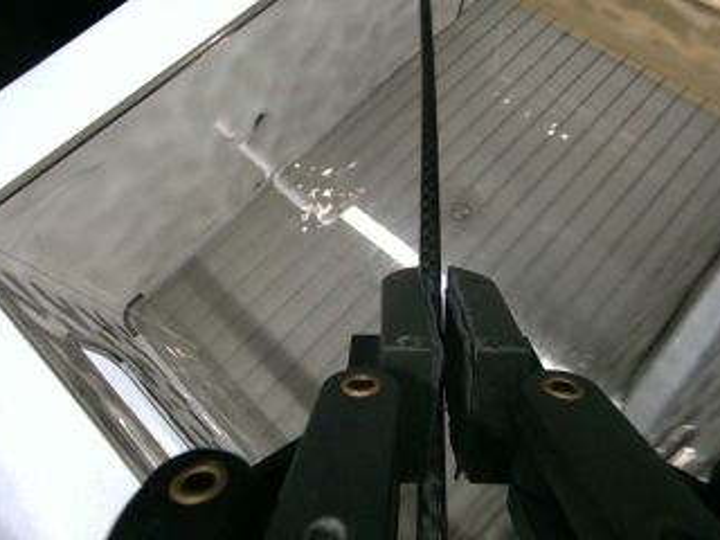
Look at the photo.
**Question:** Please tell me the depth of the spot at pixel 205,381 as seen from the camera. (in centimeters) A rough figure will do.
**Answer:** approximately 19 cm

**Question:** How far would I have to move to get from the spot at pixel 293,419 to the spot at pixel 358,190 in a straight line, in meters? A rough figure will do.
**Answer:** approximately 0.10 m

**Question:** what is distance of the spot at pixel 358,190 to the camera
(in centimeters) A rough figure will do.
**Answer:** approximately 21 cm

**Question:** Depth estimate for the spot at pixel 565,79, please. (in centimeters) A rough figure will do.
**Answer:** approximately 22 cm

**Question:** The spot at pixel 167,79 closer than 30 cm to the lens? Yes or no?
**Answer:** yes

